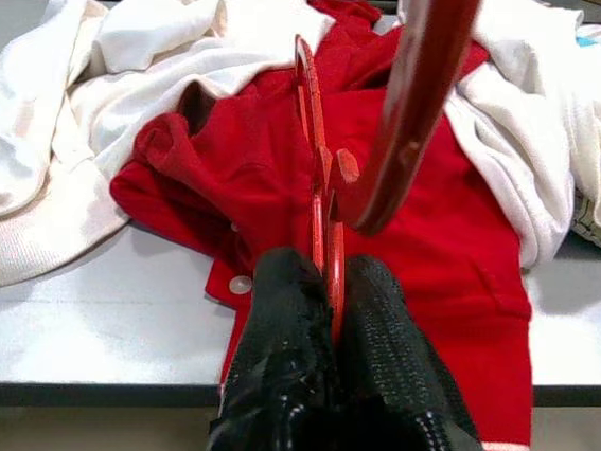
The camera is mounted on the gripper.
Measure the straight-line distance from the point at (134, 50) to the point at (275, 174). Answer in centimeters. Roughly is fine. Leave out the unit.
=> 18
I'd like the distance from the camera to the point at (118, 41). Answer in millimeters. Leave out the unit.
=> 289
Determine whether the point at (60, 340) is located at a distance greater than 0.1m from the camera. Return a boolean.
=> True
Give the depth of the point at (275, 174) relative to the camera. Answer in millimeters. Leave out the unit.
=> 185
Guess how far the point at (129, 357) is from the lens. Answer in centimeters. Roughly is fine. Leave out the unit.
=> 17
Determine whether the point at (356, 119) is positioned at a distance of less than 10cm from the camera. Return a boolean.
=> False
